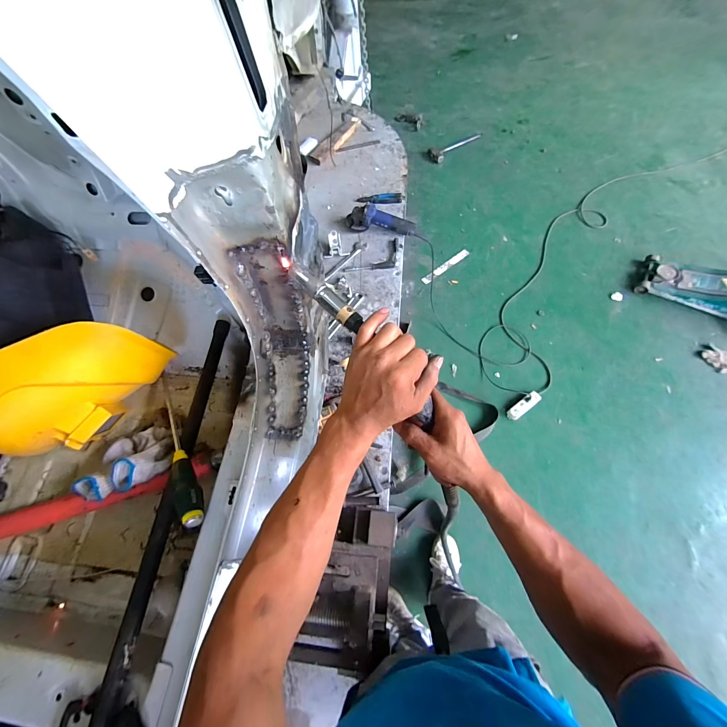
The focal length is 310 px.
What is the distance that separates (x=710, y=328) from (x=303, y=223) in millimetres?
2264

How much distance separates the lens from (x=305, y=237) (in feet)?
1.388

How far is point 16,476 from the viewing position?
0.611m

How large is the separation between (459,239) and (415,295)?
530 millimetres

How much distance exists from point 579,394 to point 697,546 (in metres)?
0.675

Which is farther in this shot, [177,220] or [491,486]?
[491,486]

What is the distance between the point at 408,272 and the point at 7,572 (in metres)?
1.881

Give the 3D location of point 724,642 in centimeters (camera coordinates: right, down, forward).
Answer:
(124.3, 96.3, 106.1)

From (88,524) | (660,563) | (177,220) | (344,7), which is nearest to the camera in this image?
(177,220)

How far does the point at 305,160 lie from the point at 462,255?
1054 millimetres

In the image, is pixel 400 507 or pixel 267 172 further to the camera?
pixel 400 507

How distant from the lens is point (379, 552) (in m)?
0.780

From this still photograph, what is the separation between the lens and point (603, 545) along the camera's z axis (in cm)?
119.2

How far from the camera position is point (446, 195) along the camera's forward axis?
7.281 feet

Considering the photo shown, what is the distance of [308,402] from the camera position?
522mm

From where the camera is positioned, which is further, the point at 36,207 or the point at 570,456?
the point at 570,456

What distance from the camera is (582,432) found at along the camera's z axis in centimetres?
140.4

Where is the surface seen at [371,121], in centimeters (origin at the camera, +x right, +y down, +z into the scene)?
(4.4, -134.6, 171.2)

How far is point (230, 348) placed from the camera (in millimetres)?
675

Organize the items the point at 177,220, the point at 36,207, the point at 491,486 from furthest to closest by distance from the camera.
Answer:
the point at 36,207
the point at 491,486
the point at 177,220

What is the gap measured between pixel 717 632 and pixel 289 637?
65.73 inches

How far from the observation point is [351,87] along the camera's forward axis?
6.965 feet

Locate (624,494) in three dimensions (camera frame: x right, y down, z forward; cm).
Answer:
(109.4, 54.6, 128.8)
